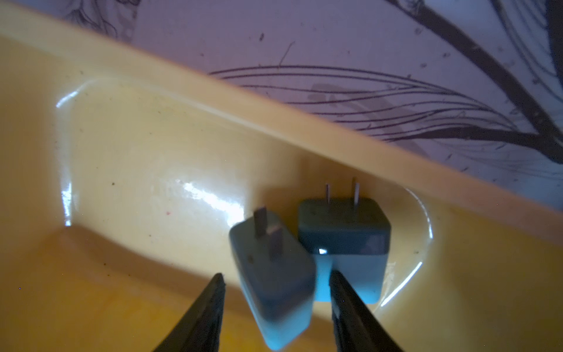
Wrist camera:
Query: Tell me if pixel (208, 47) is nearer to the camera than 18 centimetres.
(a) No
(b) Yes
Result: b
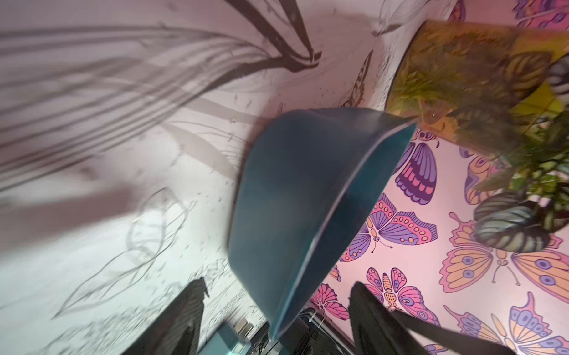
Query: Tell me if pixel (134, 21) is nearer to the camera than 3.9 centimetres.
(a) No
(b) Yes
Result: a
